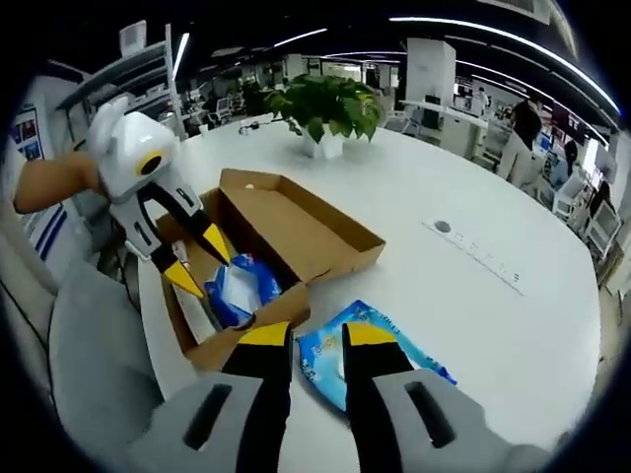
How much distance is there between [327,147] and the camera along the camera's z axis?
642mm

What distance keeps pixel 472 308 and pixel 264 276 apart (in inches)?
12.78

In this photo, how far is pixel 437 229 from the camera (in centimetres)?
39.1

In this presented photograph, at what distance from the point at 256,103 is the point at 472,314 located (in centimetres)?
323.7

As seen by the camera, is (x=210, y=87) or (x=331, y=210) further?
(x=210, y=87)

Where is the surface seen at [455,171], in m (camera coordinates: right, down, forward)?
(0.496, -0.219, 0.603)

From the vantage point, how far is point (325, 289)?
12.01 inches

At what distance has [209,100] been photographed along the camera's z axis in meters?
4.034

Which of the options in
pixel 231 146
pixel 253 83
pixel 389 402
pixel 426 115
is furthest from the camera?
pixel 253 83

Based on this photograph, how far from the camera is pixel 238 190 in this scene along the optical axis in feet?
1.320

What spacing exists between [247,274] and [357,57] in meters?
6.731

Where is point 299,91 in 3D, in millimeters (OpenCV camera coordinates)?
(-48, -393, 477)

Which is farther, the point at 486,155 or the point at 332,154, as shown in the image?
the point at 486,155

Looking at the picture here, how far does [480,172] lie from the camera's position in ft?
2.020

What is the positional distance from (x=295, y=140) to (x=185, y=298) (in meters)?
0.804

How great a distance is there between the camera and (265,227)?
295 mm

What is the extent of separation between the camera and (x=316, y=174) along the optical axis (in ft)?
1.911
